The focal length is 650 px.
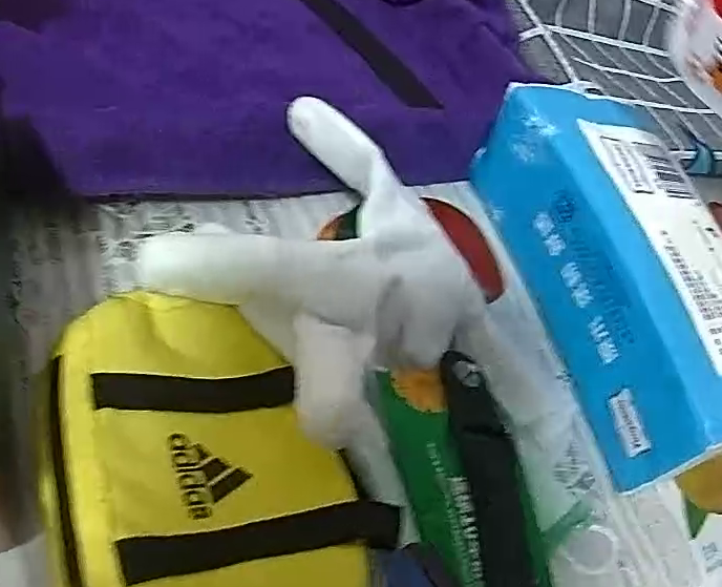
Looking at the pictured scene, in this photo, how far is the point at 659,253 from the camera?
22.2cm

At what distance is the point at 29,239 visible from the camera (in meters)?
0.20

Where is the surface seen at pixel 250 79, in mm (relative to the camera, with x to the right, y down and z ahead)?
(-45, -97, 279)

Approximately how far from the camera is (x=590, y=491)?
8.78 inches

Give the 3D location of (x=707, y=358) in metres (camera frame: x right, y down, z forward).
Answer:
(0.123, 0.017, 0.202)

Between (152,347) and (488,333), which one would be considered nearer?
(152,347)

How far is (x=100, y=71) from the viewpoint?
24.5cm

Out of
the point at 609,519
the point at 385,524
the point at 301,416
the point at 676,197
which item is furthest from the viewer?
the point at 676,197

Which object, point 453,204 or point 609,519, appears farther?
point 453,204

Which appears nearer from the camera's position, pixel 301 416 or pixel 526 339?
pixel 301 416

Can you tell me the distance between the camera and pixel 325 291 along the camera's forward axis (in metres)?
0.18

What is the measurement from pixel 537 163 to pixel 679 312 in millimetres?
80

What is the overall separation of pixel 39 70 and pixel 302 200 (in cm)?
12.1

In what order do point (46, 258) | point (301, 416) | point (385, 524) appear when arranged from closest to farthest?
point (385, 524)
point (301, 416)
point (46, 258)

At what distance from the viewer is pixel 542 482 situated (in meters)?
0.21

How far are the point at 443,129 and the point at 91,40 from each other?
0.16 meters

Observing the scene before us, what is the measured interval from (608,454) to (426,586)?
160 millimetres

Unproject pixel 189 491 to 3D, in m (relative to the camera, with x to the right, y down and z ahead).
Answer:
(-0.039, 0.046, 0.139)

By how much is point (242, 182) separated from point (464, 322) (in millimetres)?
93

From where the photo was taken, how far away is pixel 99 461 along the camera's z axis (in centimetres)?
13.4

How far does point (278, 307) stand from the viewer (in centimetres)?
17.6

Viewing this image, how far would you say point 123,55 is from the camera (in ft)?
0.87

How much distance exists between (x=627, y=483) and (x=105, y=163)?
0.22 metres
